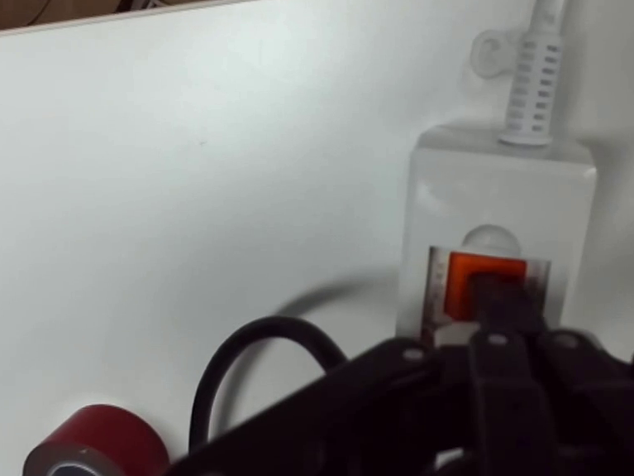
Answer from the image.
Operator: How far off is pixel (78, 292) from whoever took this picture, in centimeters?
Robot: 25.4 cm
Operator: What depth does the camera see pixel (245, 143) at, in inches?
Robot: 8.3 in
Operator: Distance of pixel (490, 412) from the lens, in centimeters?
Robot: 9.3 cm
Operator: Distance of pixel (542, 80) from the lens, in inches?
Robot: 6.2 in
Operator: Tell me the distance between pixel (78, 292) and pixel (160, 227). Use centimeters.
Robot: 5.0 cm
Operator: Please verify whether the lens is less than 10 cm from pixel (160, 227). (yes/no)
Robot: No
